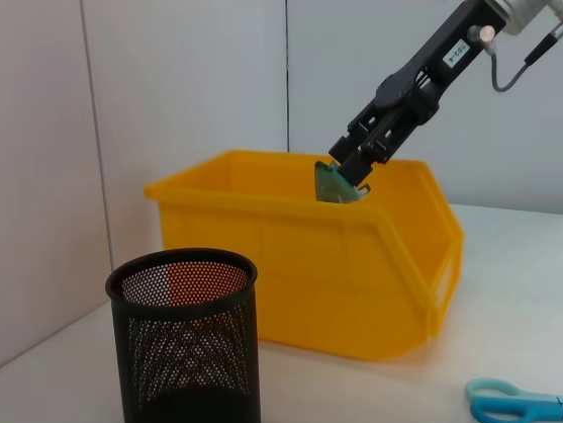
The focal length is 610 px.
### Where in the image do you see the pen holder, and how far from the camera (in cm)? Format: JSON
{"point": [183, 352], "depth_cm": 31.1}

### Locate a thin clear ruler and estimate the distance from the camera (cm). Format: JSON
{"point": null, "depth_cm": null}

### Depth to the scissors, please. Give it in cm. Format: JSON
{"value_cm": 37.6}

### Quick one: pixel [67, 218] or pixel [445, 381], which is farther out from the camera? Format: JSON
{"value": "pixel [67, 218]"}

